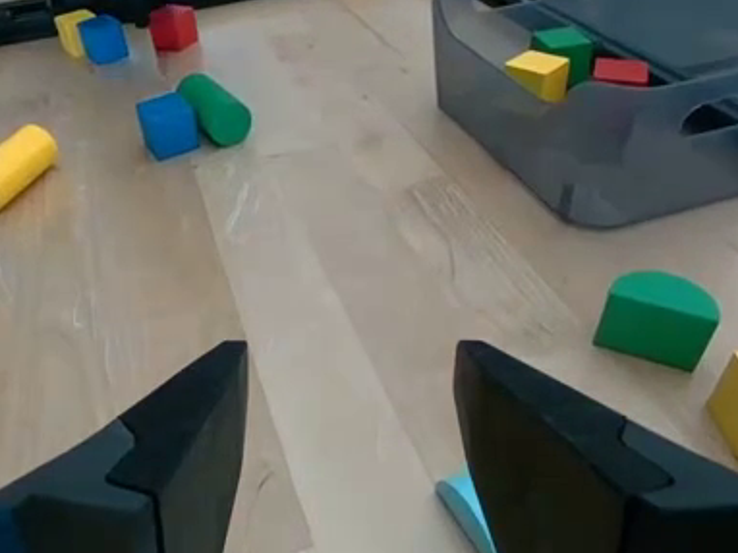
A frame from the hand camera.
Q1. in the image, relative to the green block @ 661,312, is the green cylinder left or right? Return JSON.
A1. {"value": "left"}

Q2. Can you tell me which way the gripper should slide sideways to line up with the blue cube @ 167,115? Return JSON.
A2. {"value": "left"}

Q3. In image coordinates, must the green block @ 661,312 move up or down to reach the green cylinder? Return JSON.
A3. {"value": "up"}

